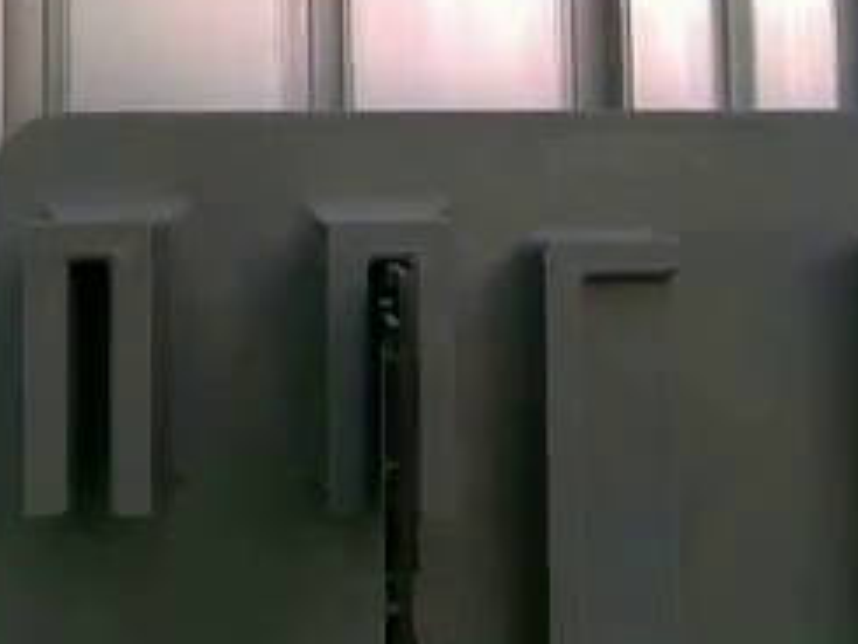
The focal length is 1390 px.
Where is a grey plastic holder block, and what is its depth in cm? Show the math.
Pixel: (611, 397)
Edges: (548, 467), (677, 463)
Span in pixels = √((677 - 548)² + (467 - 463)²) = 129 px
True span ≈ 1.7 cm
Depth = focal length · true span / span in pixels = 1390 · 1.7 / 129 = 18.3 cm
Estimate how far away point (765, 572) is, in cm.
18.6
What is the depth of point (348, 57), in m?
0.195
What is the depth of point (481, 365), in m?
0.185
